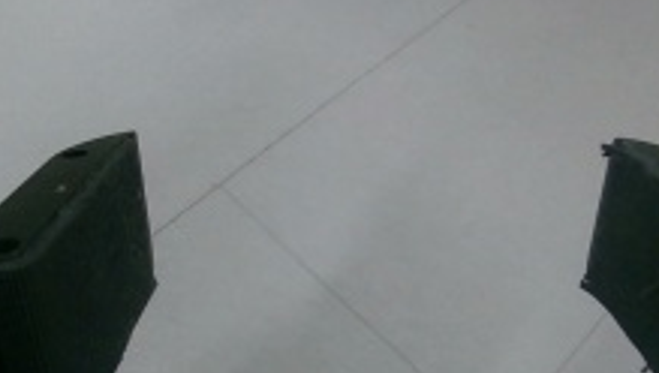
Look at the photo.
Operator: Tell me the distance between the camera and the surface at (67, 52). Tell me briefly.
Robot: Its depth is about 19.2 centimeters.
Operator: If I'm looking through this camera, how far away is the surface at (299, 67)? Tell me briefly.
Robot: 19.4 centimeters, roughly.
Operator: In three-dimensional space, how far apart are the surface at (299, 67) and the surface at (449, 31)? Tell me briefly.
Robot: approx 4.9 centimeters
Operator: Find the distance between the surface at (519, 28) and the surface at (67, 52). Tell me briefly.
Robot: My estimate is 13.6 centimeters.
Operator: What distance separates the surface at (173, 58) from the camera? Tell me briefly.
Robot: Looks like 19.3 centimeters.
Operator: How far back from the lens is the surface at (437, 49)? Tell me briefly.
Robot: The depth is 20.1 centimeters.
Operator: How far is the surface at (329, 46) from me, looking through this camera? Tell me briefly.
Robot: I'd estimate 19.9 centimeters.
